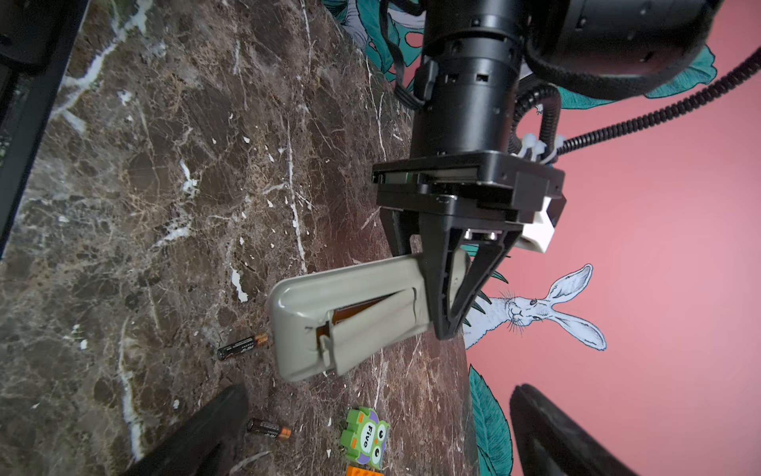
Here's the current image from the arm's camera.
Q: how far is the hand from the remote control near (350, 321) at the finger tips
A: The remote control near (350, 321) is 4.1 centimetres away.
